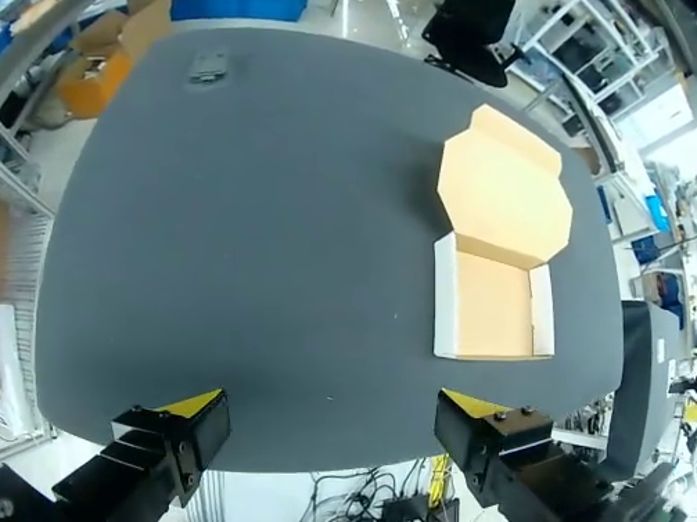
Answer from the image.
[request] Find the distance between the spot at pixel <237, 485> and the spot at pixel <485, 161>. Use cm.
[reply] 109.7 centimetres
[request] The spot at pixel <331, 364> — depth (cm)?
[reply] 28.7 centimetres
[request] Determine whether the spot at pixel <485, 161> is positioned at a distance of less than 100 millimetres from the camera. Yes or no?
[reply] no
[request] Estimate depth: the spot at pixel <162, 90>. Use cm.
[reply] 32.4 centimetres
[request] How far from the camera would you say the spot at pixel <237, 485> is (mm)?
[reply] 710 millimetres
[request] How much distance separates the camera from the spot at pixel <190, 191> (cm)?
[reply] 29.5 centimetres
